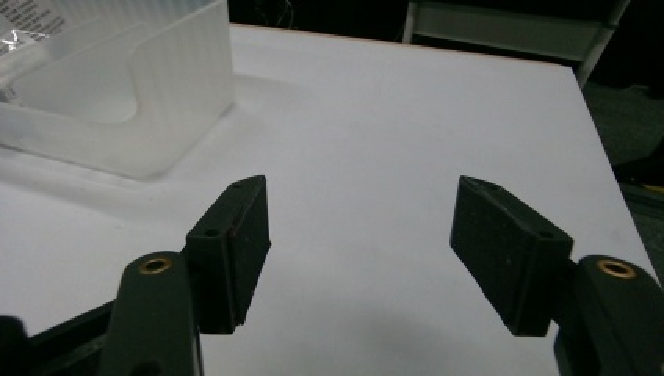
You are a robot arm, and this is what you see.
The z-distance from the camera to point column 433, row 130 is 0.286 metres.
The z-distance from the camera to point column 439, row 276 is 0.187 metres.
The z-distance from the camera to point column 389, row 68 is 0.371 metres.
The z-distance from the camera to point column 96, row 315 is 0.063 metres.
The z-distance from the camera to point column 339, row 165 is 0.254 metres.
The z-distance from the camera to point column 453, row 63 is 0.380 metres.
